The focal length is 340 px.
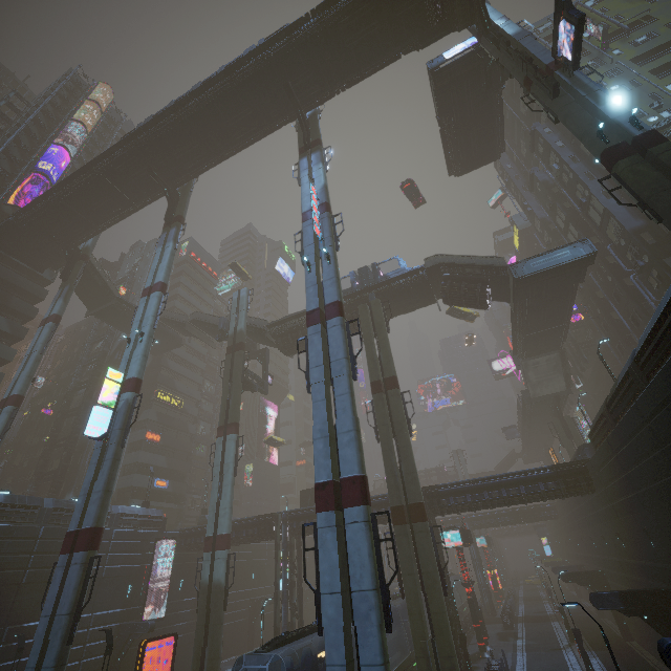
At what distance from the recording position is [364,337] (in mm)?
29406

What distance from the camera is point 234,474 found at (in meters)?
28.8

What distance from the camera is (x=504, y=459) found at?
244 ft

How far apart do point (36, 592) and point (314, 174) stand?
37846 millimetres

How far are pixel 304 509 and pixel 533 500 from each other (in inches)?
770

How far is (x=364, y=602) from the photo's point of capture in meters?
11.1

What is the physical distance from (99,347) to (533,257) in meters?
59.2

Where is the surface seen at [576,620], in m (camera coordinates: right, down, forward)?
(27.16, 32.13, 37.88)

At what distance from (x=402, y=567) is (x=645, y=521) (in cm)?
1325

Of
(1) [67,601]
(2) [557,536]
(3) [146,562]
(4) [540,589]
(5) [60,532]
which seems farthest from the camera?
(4) [540,589]

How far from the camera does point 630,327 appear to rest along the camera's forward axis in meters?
35.0

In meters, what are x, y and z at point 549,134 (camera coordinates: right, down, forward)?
(23.41, -21.92, 36.62)

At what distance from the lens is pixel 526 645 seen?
3028 cm

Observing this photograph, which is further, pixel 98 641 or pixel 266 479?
pixel 266 479

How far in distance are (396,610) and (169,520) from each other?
130 feet

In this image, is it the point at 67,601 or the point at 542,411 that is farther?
the point at 542,411

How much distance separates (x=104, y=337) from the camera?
165 ft

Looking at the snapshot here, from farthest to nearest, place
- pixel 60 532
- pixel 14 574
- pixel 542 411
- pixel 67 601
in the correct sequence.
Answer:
pixel 542 411 > pixel 60 532 > pixel 14 574 > pixel 67 601

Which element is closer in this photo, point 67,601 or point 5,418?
point 67,601

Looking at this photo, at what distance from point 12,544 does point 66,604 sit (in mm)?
13332

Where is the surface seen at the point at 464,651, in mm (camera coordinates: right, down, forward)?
(9317, 22745, 24141)

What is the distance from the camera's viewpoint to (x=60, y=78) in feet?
182

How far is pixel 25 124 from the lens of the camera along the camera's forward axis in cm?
4469
